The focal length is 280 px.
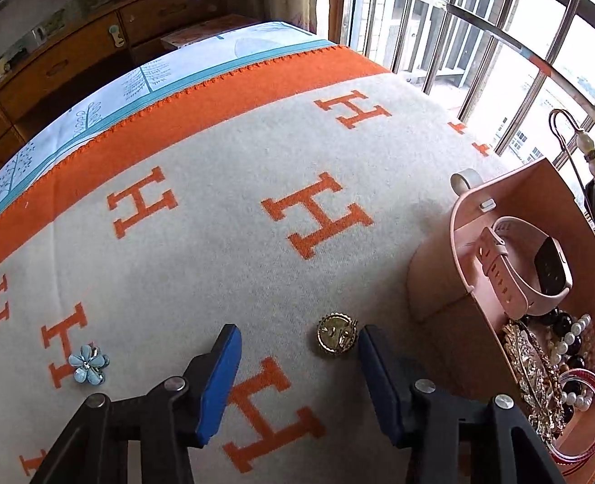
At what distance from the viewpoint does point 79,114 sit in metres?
0.234

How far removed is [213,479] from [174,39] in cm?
86.0

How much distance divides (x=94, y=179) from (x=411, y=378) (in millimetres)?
241

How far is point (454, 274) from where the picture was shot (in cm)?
8.8

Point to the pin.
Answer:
(588, 154)

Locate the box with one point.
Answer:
[538, 181]

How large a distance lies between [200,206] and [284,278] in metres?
0.068

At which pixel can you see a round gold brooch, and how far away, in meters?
(335, 334), 0.122 meters

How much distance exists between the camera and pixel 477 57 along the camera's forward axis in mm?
1169

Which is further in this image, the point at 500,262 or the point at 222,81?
the point at 222,81

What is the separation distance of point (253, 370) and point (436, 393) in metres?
0.081

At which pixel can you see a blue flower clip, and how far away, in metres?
(88, 364), 0.102 metres

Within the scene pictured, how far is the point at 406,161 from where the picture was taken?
0.177 meters

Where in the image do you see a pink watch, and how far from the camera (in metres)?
[520, 262], 0.138 metres

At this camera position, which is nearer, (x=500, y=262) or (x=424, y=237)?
(x=500, y=262)

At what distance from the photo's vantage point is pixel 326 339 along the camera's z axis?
121 millimetres

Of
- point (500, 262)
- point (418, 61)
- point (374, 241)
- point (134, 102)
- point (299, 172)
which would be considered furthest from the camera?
point (418, 61)

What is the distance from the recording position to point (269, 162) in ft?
0.572

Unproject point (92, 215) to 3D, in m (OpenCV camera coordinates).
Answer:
(-0.145, -0.021, 0.159)

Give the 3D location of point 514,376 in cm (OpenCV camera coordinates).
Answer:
(7.8, 4.6, 6.8)

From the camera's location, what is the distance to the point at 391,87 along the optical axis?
0.735 ft

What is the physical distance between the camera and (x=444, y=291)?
0.319 ft
